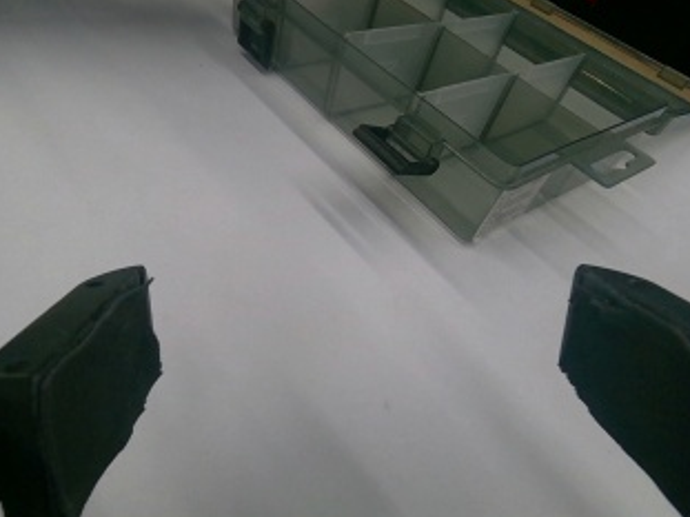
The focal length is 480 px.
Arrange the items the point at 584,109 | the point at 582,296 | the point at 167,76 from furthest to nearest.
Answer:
the point at 584,109
the point at 167,76
the point at 582,296

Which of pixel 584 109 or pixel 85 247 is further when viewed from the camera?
pixel 584 109

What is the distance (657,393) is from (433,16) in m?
0.292

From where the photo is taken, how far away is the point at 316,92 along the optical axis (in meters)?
0.239

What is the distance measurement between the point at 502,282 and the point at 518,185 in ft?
0.129

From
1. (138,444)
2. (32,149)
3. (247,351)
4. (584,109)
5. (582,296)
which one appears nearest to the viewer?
(582,296)

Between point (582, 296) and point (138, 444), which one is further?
point (138, 444)

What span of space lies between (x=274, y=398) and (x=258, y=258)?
0.176ft

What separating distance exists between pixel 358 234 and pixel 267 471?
3.85 inches

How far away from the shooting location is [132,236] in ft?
0.546

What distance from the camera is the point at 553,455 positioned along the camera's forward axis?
15.1 centimetres

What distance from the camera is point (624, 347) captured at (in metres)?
0.081

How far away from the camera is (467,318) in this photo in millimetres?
178

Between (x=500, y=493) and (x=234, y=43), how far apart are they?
25.6cm

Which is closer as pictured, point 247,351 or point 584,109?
point 247,351

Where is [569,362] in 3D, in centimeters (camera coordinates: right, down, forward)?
(4.3, 2.0, 9.6)

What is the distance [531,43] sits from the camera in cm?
27.9

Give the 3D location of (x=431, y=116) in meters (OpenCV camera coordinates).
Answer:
(0.032, -0.053, 0.184)

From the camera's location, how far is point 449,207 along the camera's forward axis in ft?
0.655

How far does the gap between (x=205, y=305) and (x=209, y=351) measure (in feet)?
0.056

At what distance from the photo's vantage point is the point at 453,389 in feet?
0.517

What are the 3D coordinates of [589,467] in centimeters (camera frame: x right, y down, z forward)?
(7.4, 6.4, 15.1)

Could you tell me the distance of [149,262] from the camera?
0.161 metres
